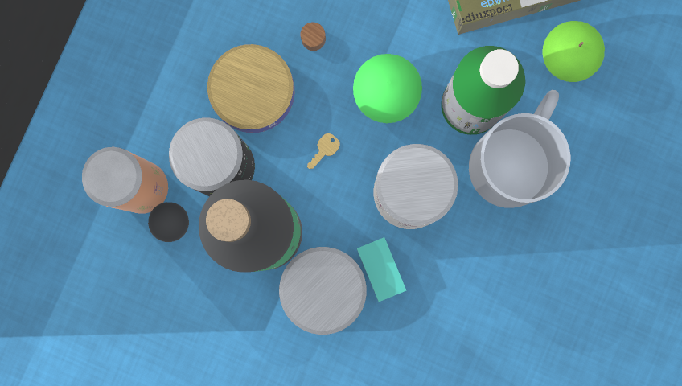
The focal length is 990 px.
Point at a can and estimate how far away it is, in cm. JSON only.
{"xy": [251, 88], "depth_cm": 96.9}
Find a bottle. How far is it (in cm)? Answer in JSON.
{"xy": [482, 89], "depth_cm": 83.6}
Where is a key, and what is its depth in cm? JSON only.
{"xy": [325, 149], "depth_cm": 99.6}
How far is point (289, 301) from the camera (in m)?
0.954
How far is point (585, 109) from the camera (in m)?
0.999
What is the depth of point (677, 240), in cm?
98.9
